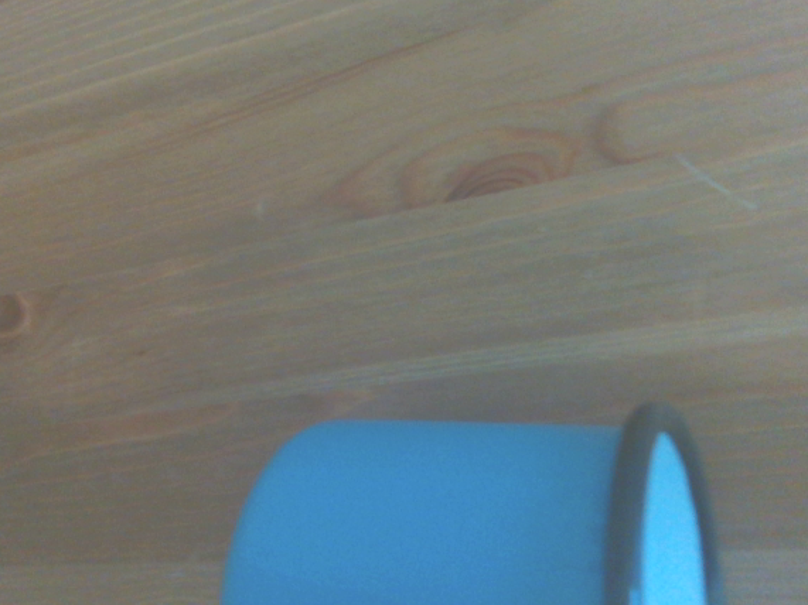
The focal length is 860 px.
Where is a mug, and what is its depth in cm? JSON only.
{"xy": [440, 512], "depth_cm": 15.4}
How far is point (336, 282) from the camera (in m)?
0.25
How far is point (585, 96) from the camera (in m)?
0.22
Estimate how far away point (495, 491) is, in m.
0.15
